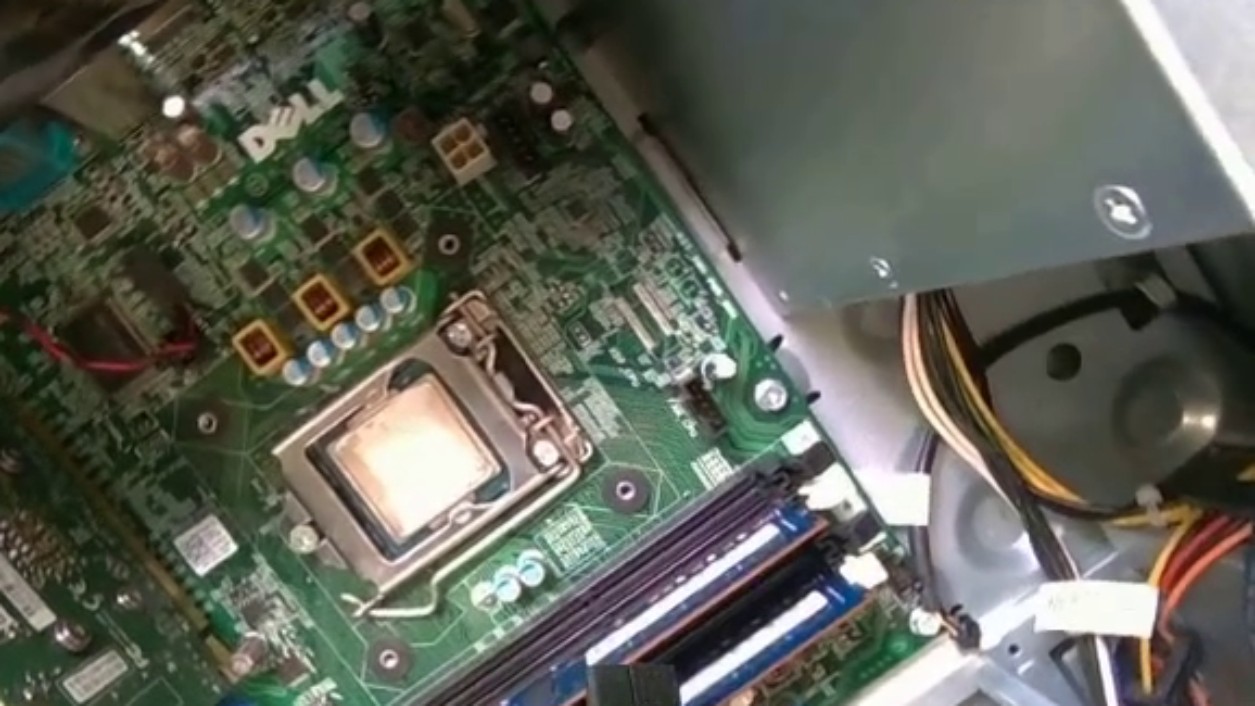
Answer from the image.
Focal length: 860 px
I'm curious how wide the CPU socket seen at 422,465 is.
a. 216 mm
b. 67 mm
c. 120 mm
b
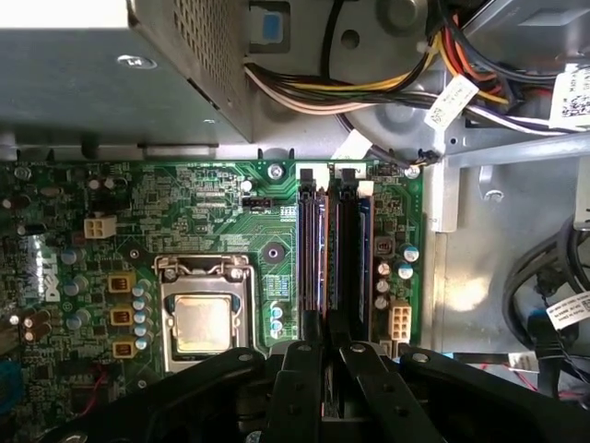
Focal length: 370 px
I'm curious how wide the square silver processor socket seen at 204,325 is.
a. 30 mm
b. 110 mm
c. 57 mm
a
